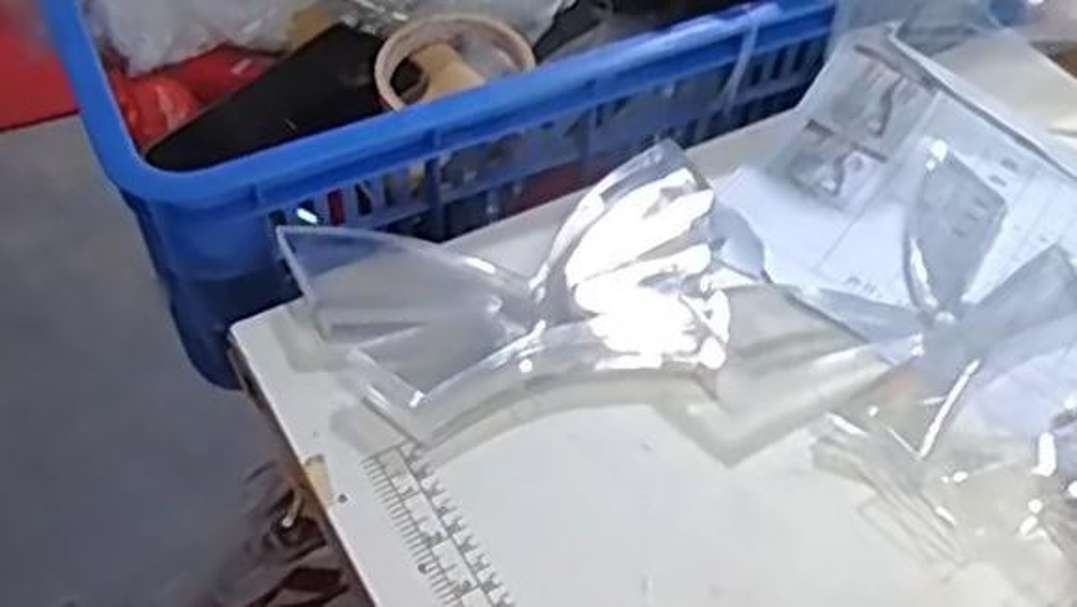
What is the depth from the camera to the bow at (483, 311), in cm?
55.9
